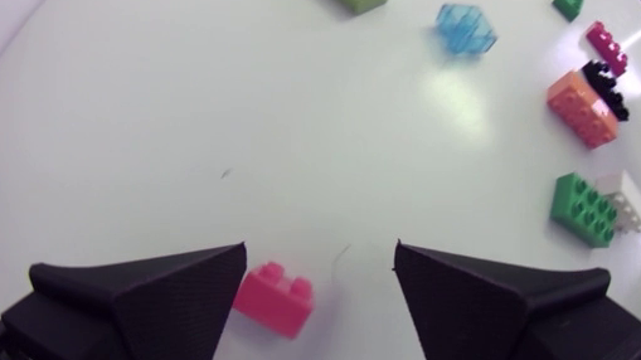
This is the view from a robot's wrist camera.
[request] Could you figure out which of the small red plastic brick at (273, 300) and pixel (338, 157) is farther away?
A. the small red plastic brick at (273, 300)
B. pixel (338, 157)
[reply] B.
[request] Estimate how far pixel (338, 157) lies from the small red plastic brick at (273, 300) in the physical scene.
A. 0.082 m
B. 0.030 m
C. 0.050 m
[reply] A.
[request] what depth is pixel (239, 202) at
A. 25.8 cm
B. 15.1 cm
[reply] B.
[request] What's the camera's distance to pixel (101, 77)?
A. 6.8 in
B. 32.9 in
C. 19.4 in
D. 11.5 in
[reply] A.
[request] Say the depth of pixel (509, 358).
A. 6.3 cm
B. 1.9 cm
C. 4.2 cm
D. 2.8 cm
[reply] C.
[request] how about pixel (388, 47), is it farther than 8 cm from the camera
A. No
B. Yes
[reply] B.
